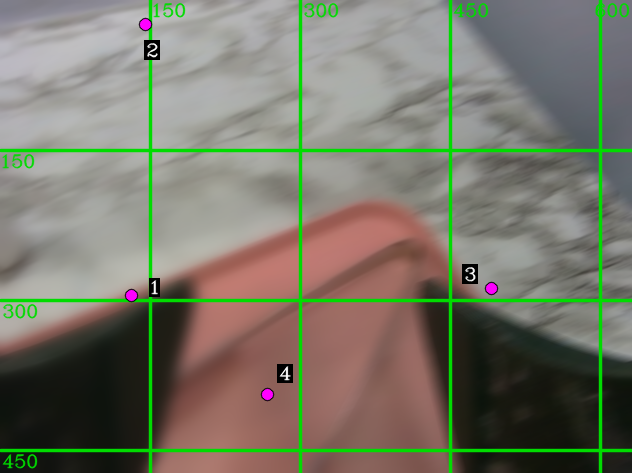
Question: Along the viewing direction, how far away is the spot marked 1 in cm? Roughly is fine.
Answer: 22

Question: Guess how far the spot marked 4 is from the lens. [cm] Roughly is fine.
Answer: 20

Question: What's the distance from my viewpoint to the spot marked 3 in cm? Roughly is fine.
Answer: 22

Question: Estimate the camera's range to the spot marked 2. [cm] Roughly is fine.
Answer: 39

